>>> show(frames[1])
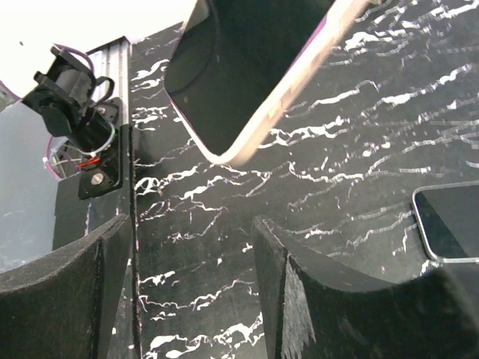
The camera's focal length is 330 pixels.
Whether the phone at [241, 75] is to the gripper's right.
Yes.
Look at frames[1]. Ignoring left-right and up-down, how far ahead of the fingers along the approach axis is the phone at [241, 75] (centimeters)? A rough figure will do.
3 cm.
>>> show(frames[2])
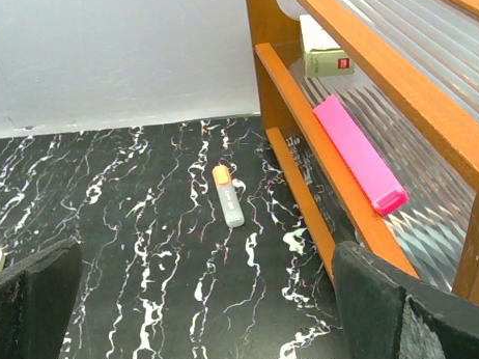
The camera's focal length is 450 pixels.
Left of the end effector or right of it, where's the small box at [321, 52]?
Right.
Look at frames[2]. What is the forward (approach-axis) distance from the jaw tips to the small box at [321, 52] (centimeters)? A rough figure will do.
35 cm.
